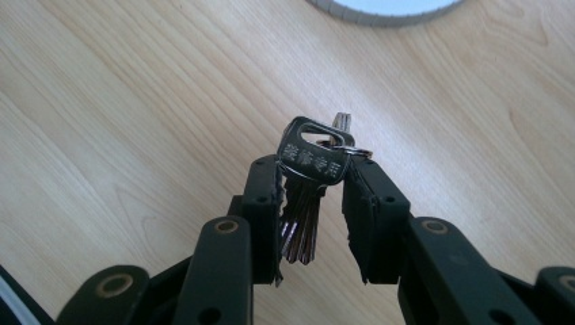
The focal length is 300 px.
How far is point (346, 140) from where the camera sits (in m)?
0.098

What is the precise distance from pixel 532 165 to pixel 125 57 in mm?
292

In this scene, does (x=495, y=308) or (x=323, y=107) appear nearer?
(x=495, y=308)

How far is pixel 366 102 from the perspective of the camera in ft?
0.664

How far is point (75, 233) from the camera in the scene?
0.210 meters

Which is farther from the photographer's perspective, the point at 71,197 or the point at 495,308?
the point at 71,197

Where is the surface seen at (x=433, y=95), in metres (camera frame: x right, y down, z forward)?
(0.100, -0.046, 0.201)

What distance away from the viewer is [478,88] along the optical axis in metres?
0.200

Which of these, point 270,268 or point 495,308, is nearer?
point 495,308

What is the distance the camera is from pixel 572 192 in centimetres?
19.9

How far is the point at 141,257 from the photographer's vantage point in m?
0.208

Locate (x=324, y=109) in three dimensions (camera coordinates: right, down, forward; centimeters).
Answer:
(2.6, -3.7, 20.3)

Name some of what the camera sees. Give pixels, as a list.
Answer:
- thin split ring (353, 152)

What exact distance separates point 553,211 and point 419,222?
197mm

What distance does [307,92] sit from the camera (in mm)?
204

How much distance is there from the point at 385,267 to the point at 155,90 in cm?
19.2

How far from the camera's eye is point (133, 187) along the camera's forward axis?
0.682 ft

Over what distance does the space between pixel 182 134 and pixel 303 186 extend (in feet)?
0.448
